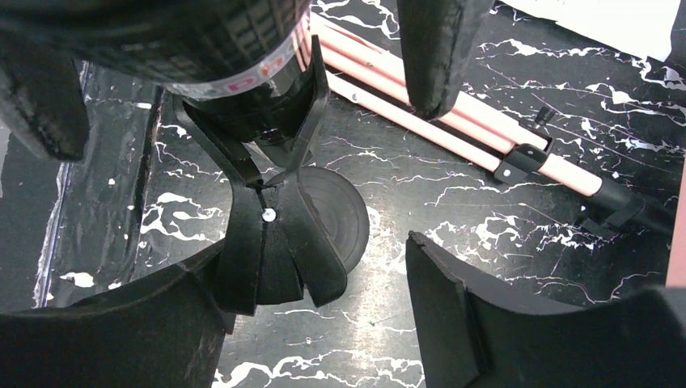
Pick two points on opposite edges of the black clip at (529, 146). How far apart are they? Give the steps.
True size ≈ 7.1 cm
Edges: (510, 184), (549, 109)
Size in pixels = √((549 − 510)² + (184 − 109)²) = 85 px
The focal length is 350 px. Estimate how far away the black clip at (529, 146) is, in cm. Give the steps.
Depth = focal length × true size ÷ size in pixels = 350 × 7.1 ÷ 85 = 29.2 cm
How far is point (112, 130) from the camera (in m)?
0.323
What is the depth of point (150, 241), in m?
0.314
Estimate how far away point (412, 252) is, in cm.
13.3
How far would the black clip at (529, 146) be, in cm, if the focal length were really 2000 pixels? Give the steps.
Depth = focal length × true size ÷ size in pixels = 2000 × 7.1 ÷ 85 = 167.1 cm
